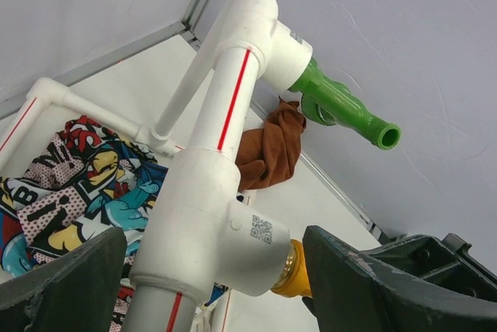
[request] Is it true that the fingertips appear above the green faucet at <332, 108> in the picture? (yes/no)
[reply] no
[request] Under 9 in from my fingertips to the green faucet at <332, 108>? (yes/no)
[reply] yes
